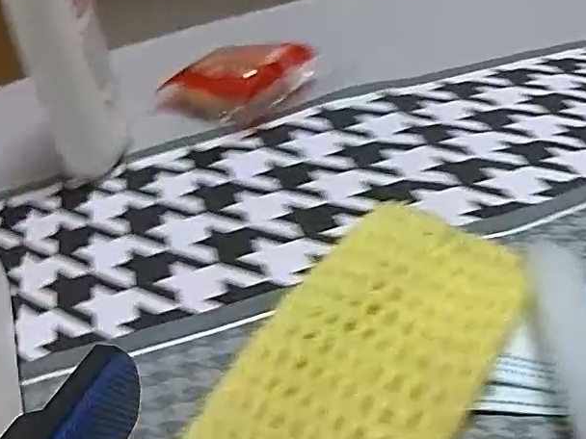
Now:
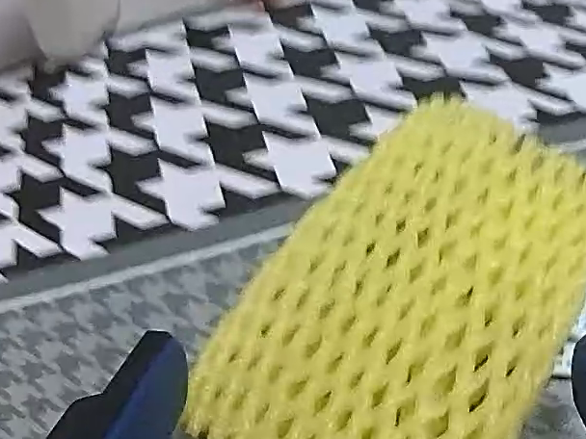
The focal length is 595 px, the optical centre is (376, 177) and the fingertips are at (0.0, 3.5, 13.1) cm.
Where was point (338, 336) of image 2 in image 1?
[308, 384]
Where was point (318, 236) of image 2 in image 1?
[293, 312]
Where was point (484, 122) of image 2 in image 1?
[421, 221]
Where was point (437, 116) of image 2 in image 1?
[384, 218]
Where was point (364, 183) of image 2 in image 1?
[327, 272]
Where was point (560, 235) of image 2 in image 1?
[478, 302]
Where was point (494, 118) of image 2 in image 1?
[432, 217]
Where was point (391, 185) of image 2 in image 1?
[348, 273]
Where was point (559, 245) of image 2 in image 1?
[477, 310]
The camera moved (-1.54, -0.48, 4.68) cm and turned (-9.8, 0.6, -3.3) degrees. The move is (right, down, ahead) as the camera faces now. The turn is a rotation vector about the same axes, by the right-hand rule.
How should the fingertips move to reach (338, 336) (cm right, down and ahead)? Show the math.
Same point in image 1: (308, 384)
Lens distortion: too large to triangulate
Depth by eye ≈ 12.4 cm
Right of the camera = (x - centre x) * depth / focal length = (338 - 376) * 12.4 / 595 = -0.8 cm
Down from the camera = (y - centre y) * depth / focal length = (336 - 177) * 12.4 / 595 = 3.3 cm
Offset = (right, down, depth) - fingertips = (-0.8, 3.3, 12.4) - (0.0, 3.5, 13.1) = (-0.8, -0.2, -0.7) cm
Is that point where the fingertips would close? yes
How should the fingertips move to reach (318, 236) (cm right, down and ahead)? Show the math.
Same point in image 1: (293, 312)
Lens distortion: too large to triangulate
Depth by eye ≈ 14.0 cm
Right of the camera = (x - centre x) * depth / focal length = (318 - 376) * 14.0 / 595 = -1.4 cm
Down from the camera = (y - centre y) * depth / focal length = (236 - 177) * 14.0 / 595 = 1.4 cm
Offset = (right, down, depth) - fingertips = (-1.4, 1.4, 14.0) - (0.0, 3.5, 13.1) = (-1.4, -2.1, 0.9) cm
Is that point where the fingertips would close? maybe
